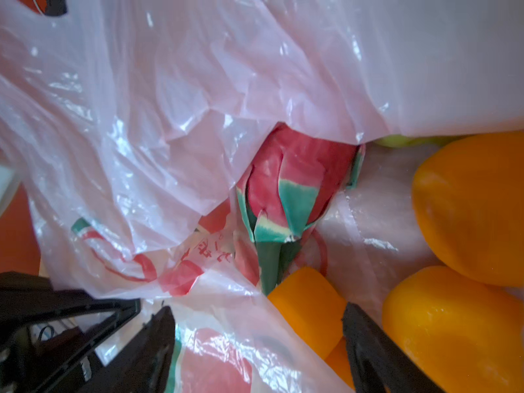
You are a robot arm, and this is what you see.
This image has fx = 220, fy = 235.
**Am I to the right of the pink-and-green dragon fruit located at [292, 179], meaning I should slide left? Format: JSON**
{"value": false}

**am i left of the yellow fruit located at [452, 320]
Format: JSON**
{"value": true}

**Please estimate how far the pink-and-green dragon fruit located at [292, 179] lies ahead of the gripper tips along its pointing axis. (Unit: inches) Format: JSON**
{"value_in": 1.9}

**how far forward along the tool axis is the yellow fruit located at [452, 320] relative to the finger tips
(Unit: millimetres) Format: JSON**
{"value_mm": 15}

